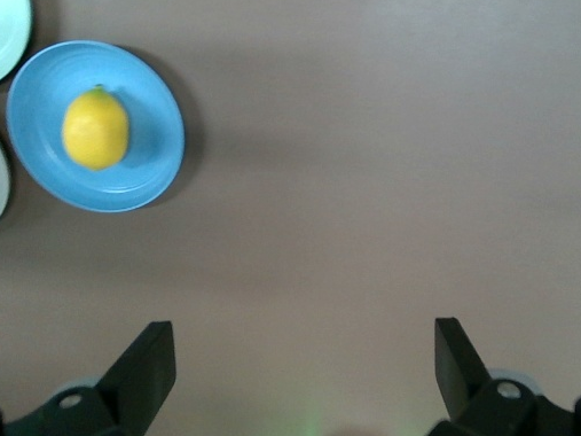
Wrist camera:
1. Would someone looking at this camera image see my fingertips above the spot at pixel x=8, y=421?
yes
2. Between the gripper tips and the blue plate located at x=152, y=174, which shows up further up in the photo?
the blue plate located at x=152, y=174
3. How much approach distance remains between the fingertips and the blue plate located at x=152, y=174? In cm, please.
36.3
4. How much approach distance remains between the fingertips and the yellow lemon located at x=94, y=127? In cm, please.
30.3
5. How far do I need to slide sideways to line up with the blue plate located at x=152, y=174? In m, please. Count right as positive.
-0.201
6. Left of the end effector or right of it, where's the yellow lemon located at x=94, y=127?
left
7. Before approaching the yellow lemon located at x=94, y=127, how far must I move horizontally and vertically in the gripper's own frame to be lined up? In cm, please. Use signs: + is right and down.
(-23.5, -6.2)
